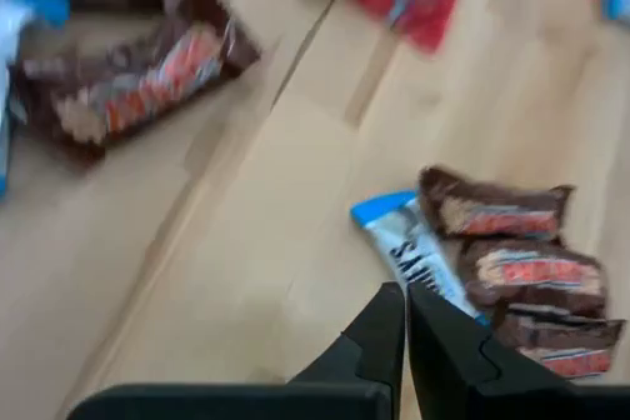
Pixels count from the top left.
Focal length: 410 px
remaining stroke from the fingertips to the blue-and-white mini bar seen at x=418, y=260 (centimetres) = 8.8
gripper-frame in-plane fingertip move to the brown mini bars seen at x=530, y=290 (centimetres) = right 7.7, down 5.1
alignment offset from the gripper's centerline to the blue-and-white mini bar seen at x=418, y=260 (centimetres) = right 1.4, down 2.8
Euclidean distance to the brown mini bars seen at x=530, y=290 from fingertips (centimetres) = 13.5
